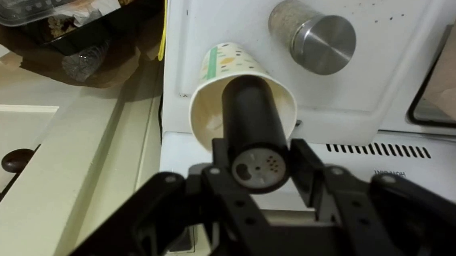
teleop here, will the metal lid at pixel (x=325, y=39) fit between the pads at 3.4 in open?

Yes.

